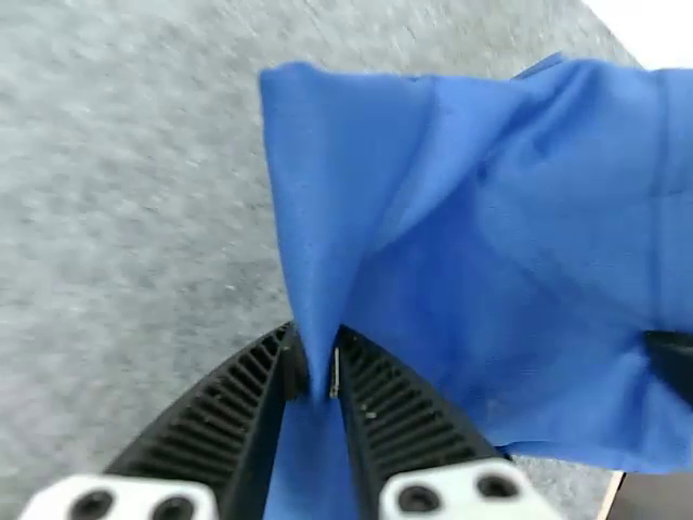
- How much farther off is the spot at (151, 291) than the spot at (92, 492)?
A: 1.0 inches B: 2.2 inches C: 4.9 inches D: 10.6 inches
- C
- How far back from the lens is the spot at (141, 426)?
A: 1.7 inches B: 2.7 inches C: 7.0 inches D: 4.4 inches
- C
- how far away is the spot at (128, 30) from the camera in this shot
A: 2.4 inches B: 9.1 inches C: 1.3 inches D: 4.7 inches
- B
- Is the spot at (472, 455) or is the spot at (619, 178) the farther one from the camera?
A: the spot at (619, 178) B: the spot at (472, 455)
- A
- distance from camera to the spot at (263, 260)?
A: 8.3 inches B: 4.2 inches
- A
